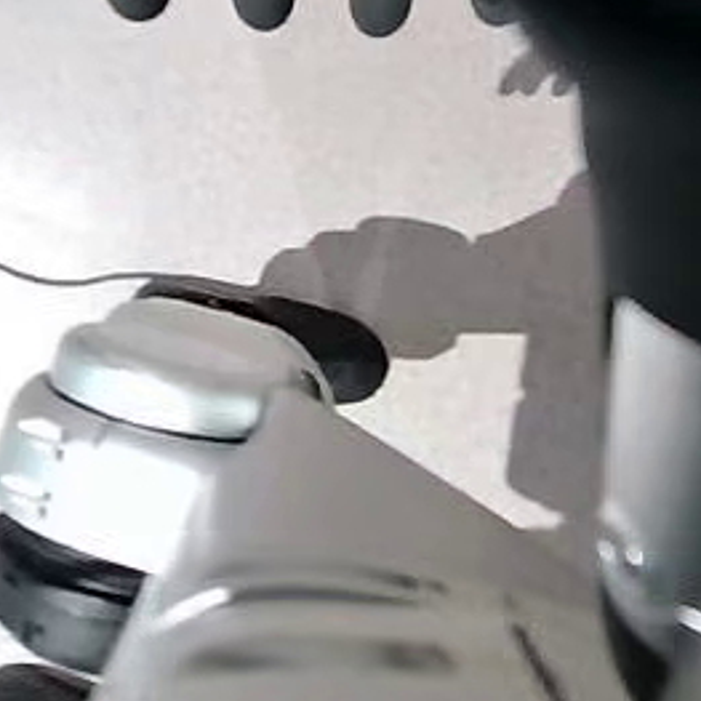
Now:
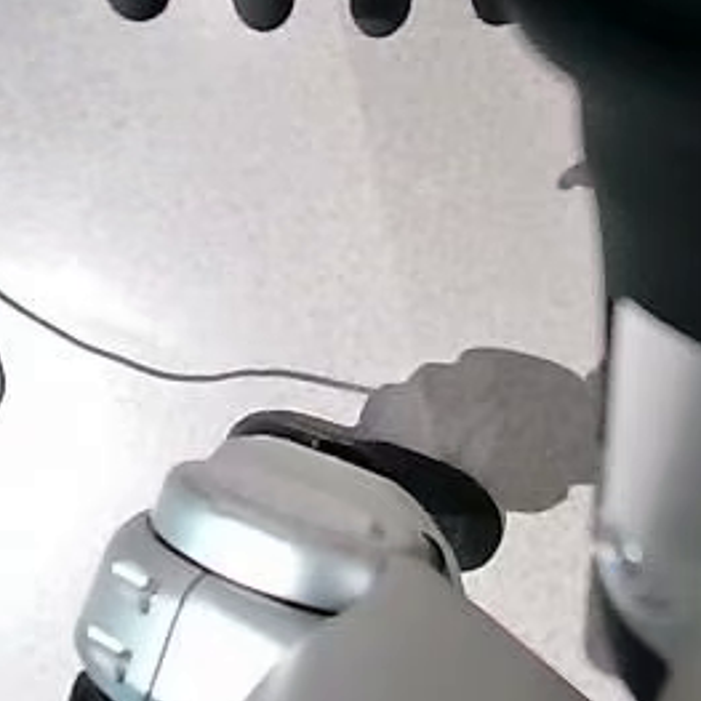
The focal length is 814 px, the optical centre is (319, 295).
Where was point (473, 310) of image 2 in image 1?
[365, 176]
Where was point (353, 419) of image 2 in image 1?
[249, 280]
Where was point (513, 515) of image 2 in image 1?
[400, 360]
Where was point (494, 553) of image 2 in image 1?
[379, 387]
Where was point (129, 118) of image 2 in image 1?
out of view
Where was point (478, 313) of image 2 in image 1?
[371, 179]
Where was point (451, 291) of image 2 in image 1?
[338, 157]
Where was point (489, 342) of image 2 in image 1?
[386, 211]
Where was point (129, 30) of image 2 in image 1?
out of view
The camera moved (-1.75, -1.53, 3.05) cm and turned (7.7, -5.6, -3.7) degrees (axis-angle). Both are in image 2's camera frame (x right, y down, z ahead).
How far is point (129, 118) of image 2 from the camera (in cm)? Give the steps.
In image 1: out of view, so can't triangulate
Depth ≈ 64.4 cm
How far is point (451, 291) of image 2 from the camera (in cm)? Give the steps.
In image 1: (338, 157)
Lens distortion: small
Corrected for the turn = (338, 157) rotated by (-7.7, 5.6, 3.7) degrees = (423, 271)
Disparity in x = 423 - 451 = -28 px
Pixels from centre = 423 - 319 = 104 px
Depth = (focal length × move right - pixels from centre × move ahead) / disparity = (814 × (-1.75) - 104 × 3.05) / (-28) = (-1424.5 - 317.2) / (-28) = -1741.7 / (-28) = 62.2 cm
